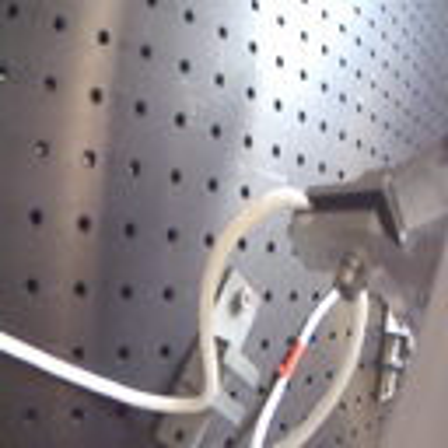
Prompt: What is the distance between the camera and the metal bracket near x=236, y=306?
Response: Measured from the camera, the metal bracket near x=236, y=306 is 22.4 cm away.

